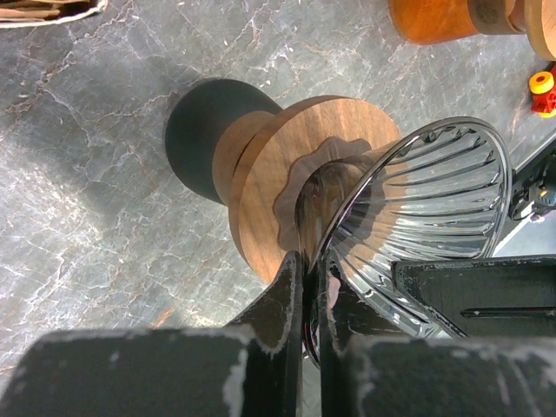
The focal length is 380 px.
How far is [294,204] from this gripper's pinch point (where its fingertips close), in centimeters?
2.6

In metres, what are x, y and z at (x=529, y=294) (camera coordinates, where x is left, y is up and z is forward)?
(-0.110, -0.038, 0.153)

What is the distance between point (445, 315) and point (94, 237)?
9.30 inches

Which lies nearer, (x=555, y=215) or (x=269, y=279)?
(x=269, y=279)

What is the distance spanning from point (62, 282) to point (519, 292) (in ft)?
0.938

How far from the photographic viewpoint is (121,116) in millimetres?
258

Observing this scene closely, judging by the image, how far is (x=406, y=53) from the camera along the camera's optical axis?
34.9cm

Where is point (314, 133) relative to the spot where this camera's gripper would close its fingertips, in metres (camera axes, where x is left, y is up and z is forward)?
(-0.002, 0.051, 0.011)

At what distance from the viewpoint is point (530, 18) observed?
21.6 cm

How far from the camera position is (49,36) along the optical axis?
226mm

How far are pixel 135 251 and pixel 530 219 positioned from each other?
2.030ft

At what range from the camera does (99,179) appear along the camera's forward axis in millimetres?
266

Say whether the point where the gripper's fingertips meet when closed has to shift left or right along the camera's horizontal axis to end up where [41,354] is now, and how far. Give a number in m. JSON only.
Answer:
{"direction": "left", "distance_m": 0.034}

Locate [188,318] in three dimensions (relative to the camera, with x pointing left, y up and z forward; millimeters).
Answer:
(79, -97, 342)

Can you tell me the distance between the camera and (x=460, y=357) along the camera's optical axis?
0.030 metres

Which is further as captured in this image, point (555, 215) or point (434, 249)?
point (555, 215)

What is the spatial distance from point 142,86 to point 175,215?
3.80 inches

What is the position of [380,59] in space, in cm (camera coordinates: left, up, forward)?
(-9.4, 13.7, 33.7)

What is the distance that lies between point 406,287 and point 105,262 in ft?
0.720

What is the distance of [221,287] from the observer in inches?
13.62

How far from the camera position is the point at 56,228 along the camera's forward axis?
265 millimetres

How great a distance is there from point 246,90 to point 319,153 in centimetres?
13.5

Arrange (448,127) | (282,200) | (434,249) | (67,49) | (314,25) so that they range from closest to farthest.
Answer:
(448,127) → (282,200) → (434,249) → (67,49) → (314,25)

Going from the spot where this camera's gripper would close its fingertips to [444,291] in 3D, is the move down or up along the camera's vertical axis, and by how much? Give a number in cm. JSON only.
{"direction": "down", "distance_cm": 1.9}

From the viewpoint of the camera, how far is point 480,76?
16.24 inches

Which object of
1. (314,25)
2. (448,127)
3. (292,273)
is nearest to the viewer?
(292,273)

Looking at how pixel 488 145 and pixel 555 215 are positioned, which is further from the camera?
pixel 555 215
